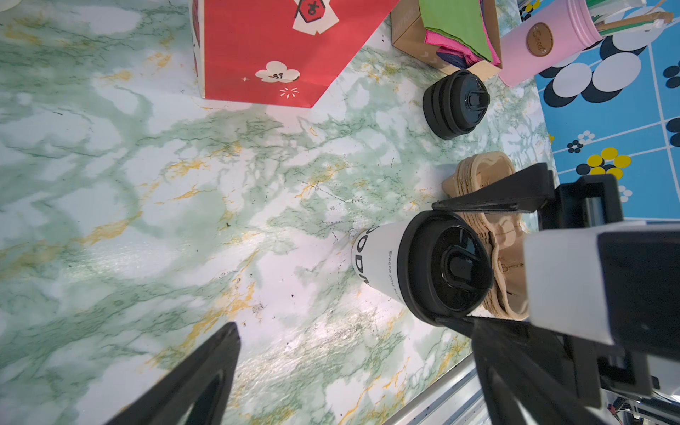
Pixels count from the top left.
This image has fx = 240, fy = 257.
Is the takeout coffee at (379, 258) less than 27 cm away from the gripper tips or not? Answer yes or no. Yes
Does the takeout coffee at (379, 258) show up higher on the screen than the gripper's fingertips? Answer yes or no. Yes
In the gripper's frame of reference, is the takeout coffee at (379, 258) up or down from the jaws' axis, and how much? 4.8 cm down
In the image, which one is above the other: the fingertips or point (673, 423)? The fingertips
